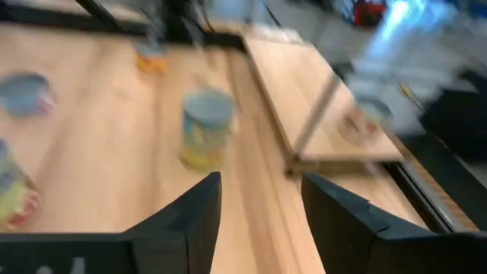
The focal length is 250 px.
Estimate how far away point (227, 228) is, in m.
0.299
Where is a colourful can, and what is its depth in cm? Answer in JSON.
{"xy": [207, 106], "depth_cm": 30.6}
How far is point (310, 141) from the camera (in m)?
0.376
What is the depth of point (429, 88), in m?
2.838
